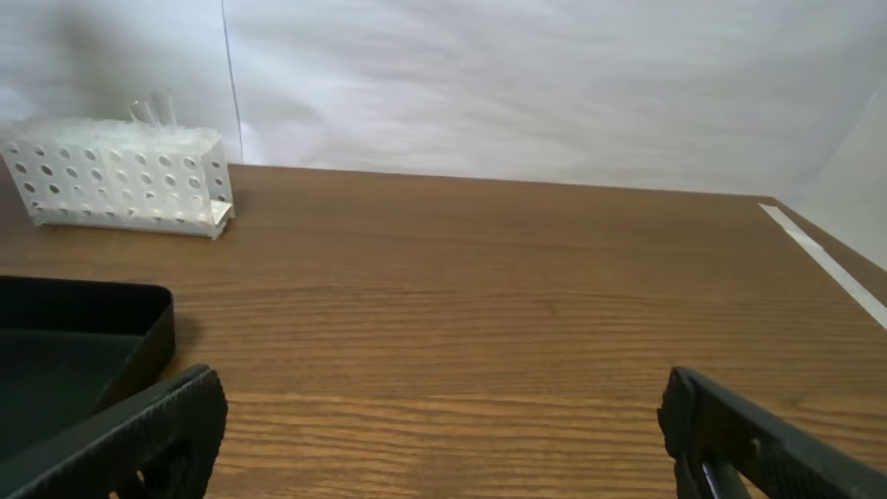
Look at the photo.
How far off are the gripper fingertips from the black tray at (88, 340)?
34.8 centimetres
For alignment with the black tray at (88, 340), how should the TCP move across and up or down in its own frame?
left: 26.2 centimetres and down: 13.8 centimetres
